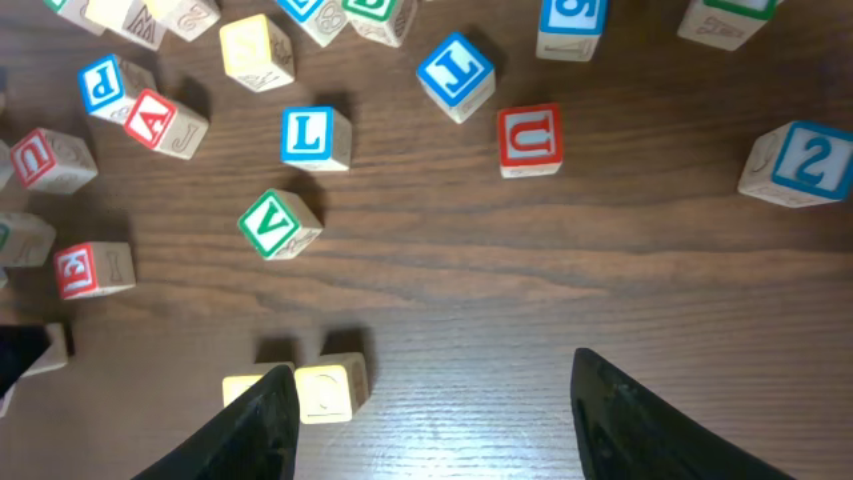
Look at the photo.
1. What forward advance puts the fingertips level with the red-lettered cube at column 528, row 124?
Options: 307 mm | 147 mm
147 mm
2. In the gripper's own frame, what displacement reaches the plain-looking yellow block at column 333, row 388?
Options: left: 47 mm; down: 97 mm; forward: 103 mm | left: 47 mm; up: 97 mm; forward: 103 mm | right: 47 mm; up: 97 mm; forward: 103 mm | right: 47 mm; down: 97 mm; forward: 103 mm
left: 47 mm; down: 97 mm; forward: 103 mm
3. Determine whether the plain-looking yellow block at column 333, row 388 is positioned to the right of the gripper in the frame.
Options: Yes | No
No
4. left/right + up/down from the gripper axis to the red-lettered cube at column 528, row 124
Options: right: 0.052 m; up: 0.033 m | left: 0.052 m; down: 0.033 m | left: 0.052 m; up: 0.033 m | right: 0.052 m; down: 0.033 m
right: 0.052 m; up: 0.033 m
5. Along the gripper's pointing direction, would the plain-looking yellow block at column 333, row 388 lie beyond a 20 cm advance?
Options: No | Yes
No
